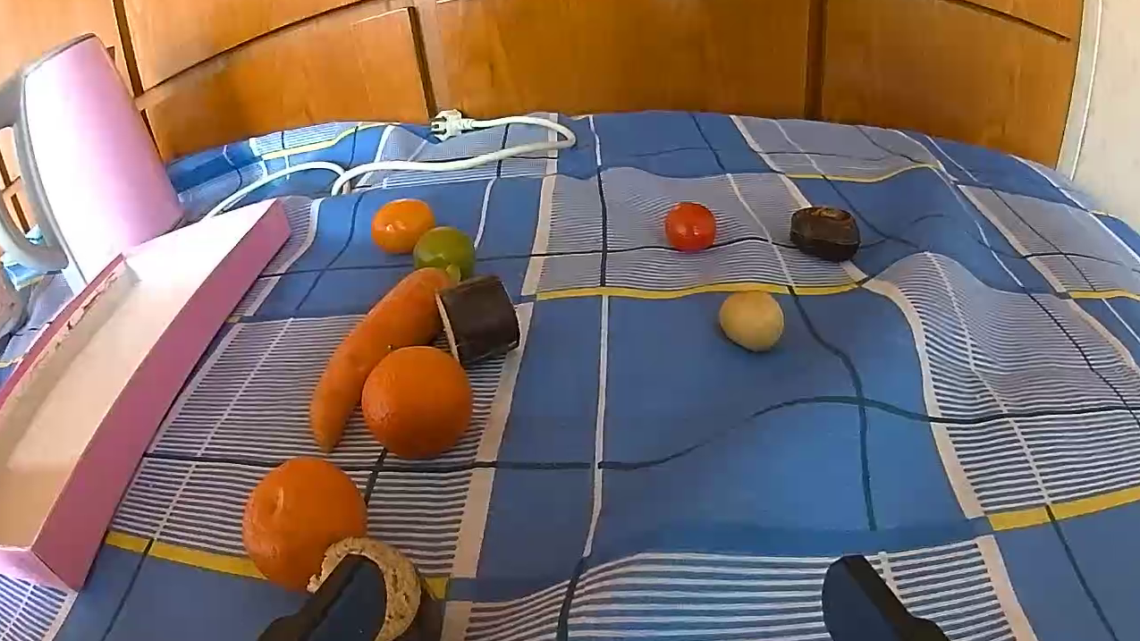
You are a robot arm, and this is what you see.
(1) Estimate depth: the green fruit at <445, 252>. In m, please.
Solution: Roughly 0.266 m
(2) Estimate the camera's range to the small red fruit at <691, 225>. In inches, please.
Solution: Roughly 11.1 in
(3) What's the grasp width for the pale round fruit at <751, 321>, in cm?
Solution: Roughly 2.8 cm
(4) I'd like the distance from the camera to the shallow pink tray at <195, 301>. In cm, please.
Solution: Roughly 23.3 cm
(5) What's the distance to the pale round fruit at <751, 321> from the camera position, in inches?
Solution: Roughly 8.5 in
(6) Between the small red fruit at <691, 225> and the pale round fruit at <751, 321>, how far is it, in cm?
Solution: Roughly 9.1 cm
